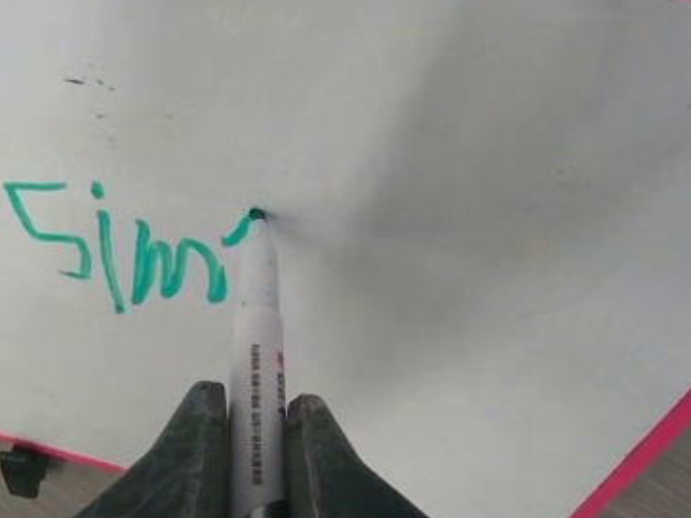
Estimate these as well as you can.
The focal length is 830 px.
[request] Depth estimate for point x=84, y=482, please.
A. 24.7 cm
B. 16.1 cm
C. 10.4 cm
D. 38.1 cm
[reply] D. 38.1 cm
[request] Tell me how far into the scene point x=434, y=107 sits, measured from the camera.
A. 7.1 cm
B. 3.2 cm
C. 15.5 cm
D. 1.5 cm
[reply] C. 15.5 cm
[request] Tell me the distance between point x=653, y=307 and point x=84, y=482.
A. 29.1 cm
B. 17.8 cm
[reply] A. 29.1 cm
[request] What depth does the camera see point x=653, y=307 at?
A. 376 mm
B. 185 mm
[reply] B. 185 mm
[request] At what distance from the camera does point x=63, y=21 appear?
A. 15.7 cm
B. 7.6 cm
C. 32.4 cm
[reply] A. 15.7 cm
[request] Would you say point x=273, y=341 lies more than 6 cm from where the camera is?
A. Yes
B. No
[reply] A. Yes
